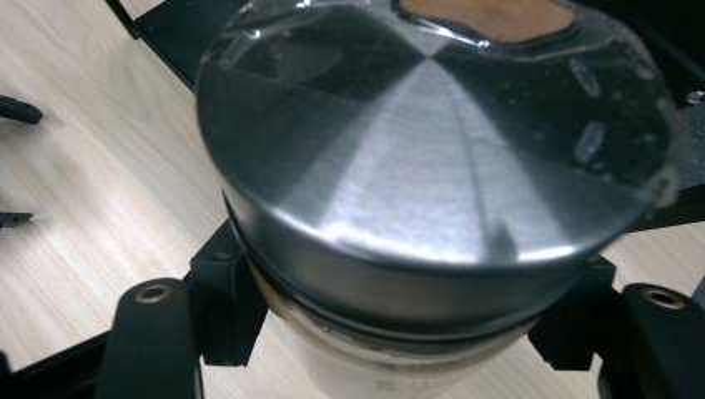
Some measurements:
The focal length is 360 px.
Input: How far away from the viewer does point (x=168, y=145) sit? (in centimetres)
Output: About 39.7cm
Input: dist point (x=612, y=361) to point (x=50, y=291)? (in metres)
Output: About 0.448m
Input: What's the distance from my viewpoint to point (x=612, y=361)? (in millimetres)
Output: About 69mm
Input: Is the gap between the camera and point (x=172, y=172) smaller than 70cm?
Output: Yep
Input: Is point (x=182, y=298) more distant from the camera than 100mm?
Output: Nope
